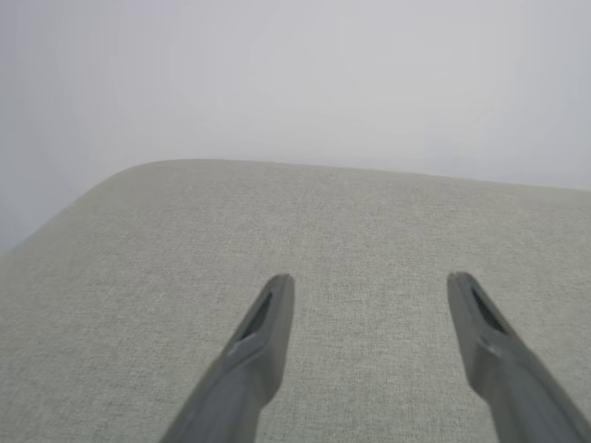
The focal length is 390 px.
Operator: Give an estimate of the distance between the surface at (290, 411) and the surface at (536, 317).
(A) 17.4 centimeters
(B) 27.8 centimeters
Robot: (A)
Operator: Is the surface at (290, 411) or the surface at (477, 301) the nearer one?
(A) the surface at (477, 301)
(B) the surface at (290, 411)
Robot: (A)
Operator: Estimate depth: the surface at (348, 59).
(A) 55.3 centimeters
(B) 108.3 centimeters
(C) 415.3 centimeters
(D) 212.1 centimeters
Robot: (A)
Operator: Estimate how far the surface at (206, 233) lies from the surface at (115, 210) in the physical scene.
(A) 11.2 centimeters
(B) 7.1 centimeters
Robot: (A)
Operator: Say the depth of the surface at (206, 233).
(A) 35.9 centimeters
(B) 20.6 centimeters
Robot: (A)
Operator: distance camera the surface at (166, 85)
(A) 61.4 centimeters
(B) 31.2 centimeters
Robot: (A)
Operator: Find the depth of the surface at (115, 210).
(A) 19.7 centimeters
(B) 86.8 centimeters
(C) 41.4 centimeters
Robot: (C)
